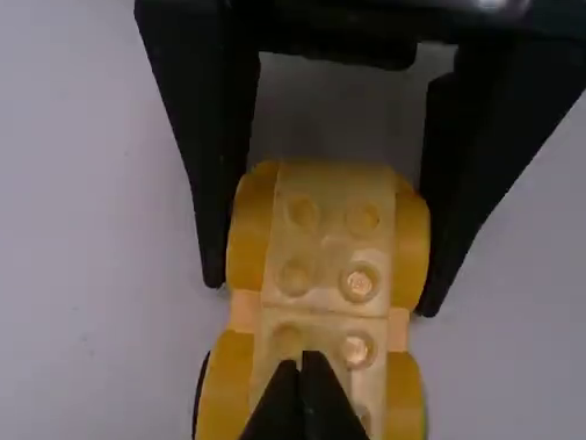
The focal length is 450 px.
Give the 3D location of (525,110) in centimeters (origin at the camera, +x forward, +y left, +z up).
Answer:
(10.0, -5.2, 2.4)

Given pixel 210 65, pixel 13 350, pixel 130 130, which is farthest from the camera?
pixel 130 130

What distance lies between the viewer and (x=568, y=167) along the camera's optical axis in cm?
16.6

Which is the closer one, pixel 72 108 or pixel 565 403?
pixel 565 403

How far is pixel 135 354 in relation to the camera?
143mm

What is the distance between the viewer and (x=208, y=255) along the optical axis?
5.05 inches

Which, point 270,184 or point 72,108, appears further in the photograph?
point 72,108

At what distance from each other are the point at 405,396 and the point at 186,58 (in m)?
0.094

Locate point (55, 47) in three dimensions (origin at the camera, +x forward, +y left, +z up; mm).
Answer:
(177, 93, 68)

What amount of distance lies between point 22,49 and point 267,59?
0.096 metres

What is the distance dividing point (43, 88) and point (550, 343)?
0.202 meters

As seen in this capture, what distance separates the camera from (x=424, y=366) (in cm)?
14.4

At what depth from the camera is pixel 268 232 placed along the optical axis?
0.384 ft

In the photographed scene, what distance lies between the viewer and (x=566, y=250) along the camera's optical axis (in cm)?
15.7

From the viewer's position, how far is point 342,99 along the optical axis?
173 millimetres

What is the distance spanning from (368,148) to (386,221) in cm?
5.8

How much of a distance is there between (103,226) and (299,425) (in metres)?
0.113

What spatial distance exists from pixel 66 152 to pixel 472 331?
0.506 ft

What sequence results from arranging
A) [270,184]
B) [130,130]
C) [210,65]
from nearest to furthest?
[210,65], [270,184], [130,130]

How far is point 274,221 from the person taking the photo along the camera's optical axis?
0.381 ft

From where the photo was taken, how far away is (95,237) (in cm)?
15.5

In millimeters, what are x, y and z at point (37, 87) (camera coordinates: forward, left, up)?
(172, 97, 50)
